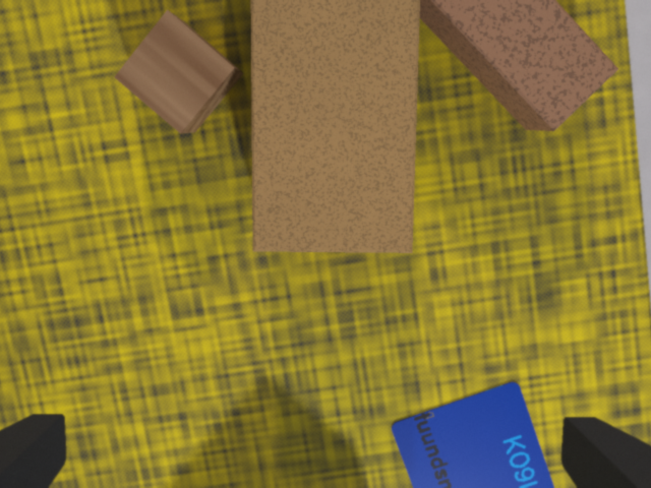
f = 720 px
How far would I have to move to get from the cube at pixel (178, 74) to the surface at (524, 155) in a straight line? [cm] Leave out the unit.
13.1
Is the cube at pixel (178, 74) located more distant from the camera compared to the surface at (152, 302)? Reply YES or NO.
NO
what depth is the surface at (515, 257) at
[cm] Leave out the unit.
27.9
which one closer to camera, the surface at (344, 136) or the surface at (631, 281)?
surface at (344, 136)
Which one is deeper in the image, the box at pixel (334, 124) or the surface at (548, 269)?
surface at (548, 269)
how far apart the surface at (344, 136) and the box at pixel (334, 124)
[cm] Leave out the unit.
0.5
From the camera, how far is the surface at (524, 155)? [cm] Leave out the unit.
27.3
